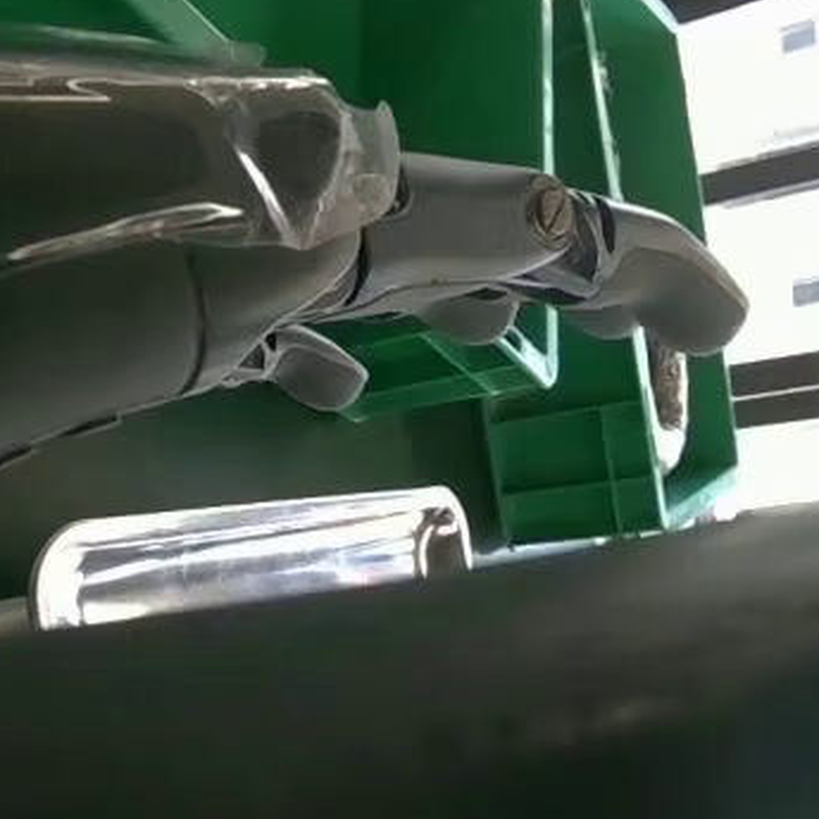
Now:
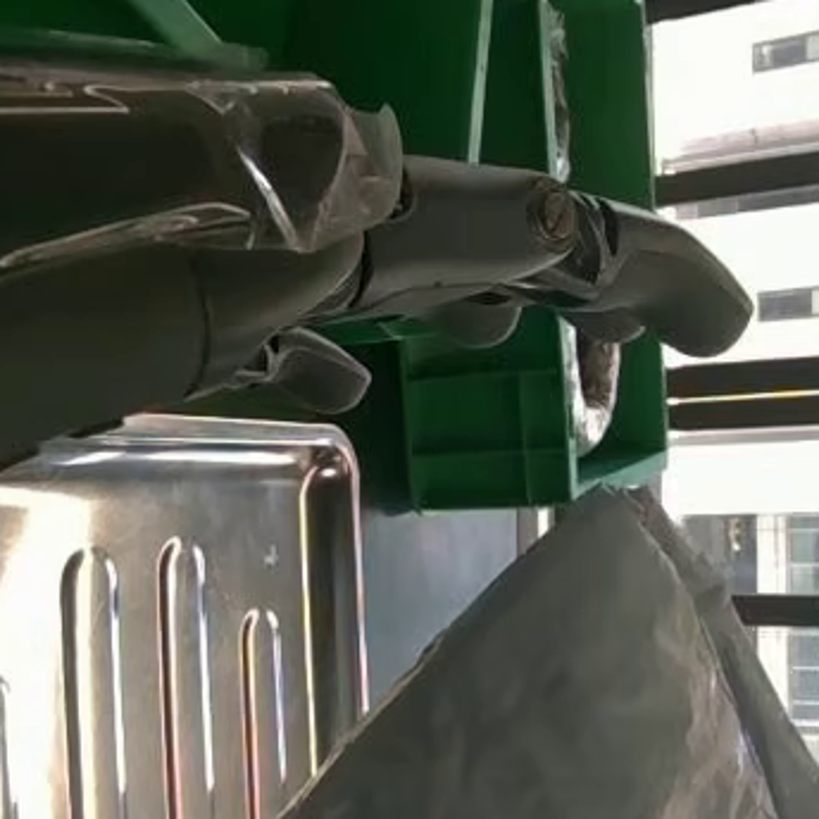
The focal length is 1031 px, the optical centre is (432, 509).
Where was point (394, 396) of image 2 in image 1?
[478, 439]
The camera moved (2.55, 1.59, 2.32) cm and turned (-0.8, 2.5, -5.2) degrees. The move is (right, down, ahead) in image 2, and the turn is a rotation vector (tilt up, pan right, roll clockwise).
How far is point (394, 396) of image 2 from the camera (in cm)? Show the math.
Match in image 1: (478, 439)
Lens distortion: small
Corrected for the turn = (478, 439) rotated by (0.8, -2.5, 5.2) degrees = (440, 427)
Disparity in x = 440 - 394 = 46 px
Pixels from centre = 440 - 432 = 8 px
Depth = (focal length * move right - pixels from centre * move ahead) / disparity = (1031 * 2.55 - 8 * 2.32) / 46 = (2629.05 - 18.56) / 46 = 2610.49 / 46 = 56.7 cm
